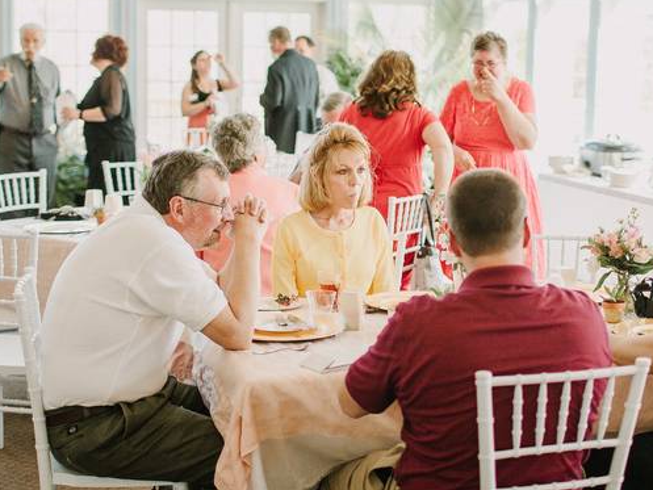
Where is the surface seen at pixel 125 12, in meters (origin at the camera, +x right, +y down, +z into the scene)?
(-1.76, -2.03, 9.57)

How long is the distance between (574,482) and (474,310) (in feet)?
1.46

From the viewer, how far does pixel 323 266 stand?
11.4 feet

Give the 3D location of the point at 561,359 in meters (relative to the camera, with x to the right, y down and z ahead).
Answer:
(0.46, 0.22, 2.17)

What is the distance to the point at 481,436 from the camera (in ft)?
6.94

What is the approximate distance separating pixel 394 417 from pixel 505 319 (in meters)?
0.59

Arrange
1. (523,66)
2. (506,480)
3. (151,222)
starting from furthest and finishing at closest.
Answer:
(523,66)
(151,222)
(506,480)

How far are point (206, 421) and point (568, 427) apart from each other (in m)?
0.98

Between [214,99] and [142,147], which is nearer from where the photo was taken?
[214,99]

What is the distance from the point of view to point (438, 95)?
9388 mm

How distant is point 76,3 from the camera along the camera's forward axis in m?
9.58

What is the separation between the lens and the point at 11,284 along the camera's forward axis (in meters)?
4.54

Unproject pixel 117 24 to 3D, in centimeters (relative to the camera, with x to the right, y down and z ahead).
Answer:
(-183, -193, 959)

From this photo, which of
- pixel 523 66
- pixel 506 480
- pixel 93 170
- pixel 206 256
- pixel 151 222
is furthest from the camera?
pixel 523 66

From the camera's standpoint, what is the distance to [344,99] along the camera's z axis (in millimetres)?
5988

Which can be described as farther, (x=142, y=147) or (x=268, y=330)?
(x=142, y=147)

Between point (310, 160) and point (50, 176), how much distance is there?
4779 millimetres

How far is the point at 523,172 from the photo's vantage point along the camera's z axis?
5149 millimetres

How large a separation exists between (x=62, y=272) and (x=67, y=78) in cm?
727

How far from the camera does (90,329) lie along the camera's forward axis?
272cm

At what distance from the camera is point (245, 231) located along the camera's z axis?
2.92 m

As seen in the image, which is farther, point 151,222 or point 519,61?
point 519,61

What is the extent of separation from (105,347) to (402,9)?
7852 mm
